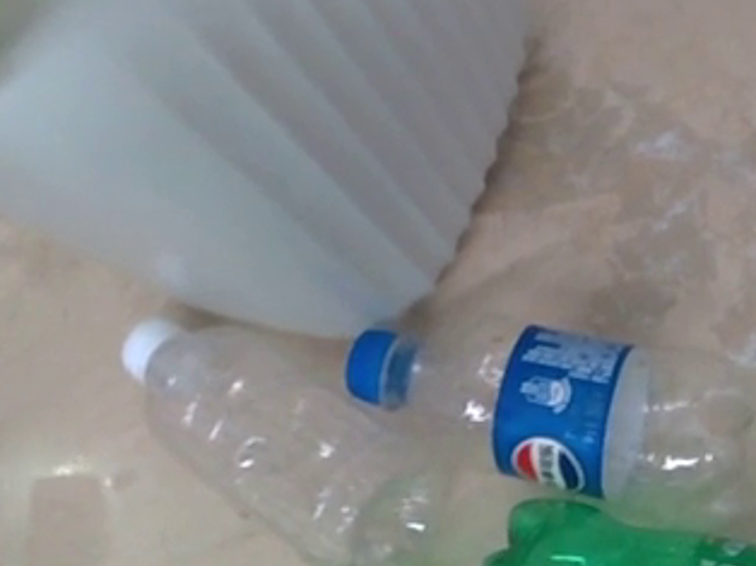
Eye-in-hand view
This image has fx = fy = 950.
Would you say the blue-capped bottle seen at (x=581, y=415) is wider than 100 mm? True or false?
false

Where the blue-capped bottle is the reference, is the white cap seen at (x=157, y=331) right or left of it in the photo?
left

